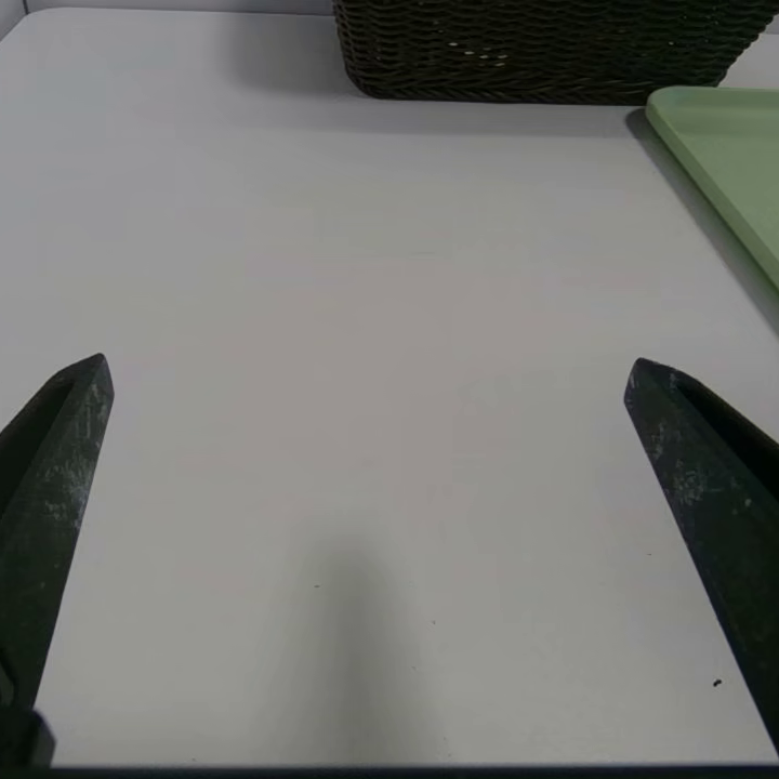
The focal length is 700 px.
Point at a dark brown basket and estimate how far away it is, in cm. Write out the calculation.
Position in the image: (431, 50)
Edge pixels: (342, 52), (741, 52)
Size in pixels = 741 − 342 = 399 px
Actual size ≈ 23.9 cm
Depth = focal length × actual size / size in pixels = 700 × 23.9 / 399 = 41.9 cm
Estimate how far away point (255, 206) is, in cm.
33.9
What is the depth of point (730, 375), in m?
0.261
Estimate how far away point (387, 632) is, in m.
0.184
